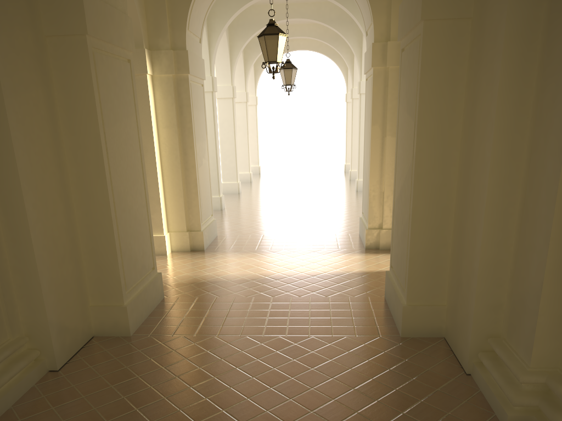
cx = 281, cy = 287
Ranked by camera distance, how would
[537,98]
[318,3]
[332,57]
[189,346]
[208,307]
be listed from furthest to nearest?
[332,57]
[318,3]
[208,307]
[189,346]
[537,98]

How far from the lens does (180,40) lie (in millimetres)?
9284

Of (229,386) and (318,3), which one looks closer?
(229,386)

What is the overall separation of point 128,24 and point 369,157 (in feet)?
17.5

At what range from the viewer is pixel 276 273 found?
879cm

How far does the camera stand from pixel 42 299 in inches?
204

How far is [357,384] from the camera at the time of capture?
5012mm

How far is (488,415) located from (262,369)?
2.33 metres

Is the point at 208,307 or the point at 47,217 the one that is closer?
the point at 47,217

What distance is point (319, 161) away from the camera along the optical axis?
33378mm

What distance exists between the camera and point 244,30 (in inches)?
682

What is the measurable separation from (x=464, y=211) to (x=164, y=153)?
6707 millimetres

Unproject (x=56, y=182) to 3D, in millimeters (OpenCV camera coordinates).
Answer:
(-2545, -1185, 5457)

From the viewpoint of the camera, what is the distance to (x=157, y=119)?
31.8ft

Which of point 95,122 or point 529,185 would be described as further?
point 95,122

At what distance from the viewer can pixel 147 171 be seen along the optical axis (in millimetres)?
9741

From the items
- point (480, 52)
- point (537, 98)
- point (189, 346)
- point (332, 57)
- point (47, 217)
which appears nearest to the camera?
point (537, 98)

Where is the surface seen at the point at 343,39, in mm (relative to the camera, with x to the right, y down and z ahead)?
(2674, -10629, 20628)

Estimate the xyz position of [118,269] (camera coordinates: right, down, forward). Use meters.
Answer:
(-2.05, -0.22, 6.08)

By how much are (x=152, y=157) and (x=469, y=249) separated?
684cm

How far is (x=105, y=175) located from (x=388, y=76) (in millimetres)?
6105

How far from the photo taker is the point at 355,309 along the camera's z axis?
23.0 feet

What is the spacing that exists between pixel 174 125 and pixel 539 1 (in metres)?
7.21
